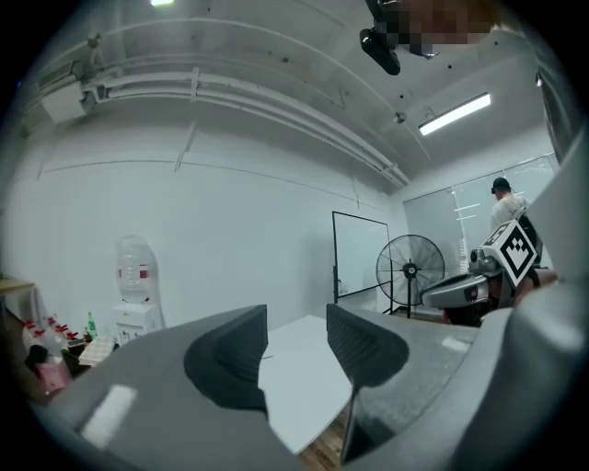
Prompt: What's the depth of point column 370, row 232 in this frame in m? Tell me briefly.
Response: 1.62 m, roughly.

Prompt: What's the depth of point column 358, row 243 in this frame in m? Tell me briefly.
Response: 1.48 m, roughly.

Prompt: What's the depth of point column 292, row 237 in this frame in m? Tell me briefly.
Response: 1.43 m, roughly.

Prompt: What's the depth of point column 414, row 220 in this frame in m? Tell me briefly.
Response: 2.24 m, roughly.

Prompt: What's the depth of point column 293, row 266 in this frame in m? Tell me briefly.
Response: 1.39 m, roughly.

